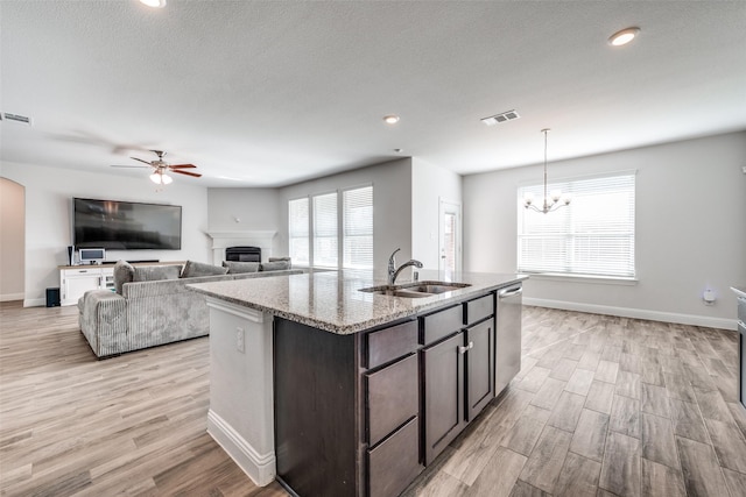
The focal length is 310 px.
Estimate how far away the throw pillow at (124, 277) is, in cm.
355.3
